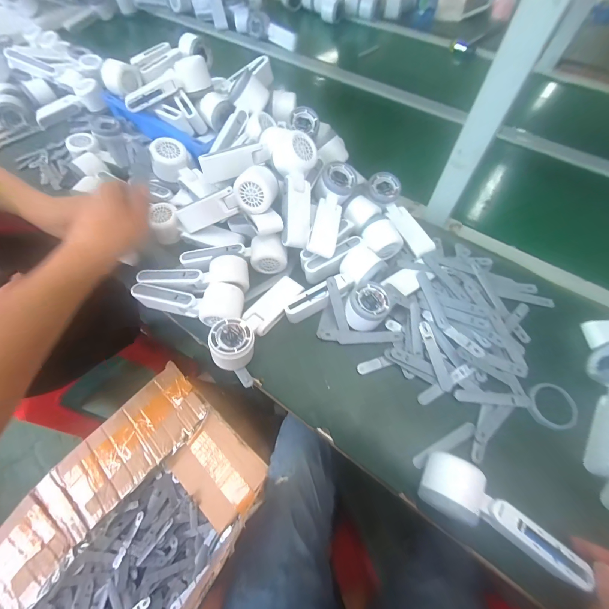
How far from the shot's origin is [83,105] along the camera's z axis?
2.200ft

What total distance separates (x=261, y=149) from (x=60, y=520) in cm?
75.1

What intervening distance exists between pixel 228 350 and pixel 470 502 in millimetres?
316

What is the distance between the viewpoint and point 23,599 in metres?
0.474

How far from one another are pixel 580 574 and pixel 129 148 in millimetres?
918

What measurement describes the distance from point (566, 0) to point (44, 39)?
115.7 centimetres

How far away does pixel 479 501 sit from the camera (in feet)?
0.994

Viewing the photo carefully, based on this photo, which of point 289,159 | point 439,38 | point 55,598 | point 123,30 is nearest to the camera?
point 289,159

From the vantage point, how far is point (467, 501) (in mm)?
305

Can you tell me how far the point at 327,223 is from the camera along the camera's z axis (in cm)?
44.2

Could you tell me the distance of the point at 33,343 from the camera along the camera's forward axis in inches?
10.03

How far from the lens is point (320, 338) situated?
419 millimetres

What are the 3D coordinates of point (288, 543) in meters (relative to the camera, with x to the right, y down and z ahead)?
(-0.024, 0.357, 0.428)

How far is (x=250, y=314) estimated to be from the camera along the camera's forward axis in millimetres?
418

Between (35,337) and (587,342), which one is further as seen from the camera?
(587,342)

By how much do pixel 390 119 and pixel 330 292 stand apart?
107.8 centimetres

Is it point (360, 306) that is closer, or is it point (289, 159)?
point (360, 306)

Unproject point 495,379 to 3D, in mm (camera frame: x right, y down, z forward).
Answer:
(257, 101, 387)

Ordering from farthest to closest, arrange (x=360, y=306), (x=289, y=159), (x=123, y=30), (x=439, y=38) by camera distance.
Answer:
(x=123, y=30) > (x=439, y=38) > (x=289, y=159) > (x=360, y=306)

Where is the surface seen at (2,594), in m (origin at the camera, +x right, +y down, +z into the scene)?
(-0.507, 0.488, 0.481)

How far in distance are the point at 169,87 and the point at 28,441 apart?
4.147 ft

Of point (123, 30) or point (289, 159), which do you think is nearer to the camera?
point (289, 159)

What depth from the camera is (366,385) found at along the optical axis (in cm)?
39.2
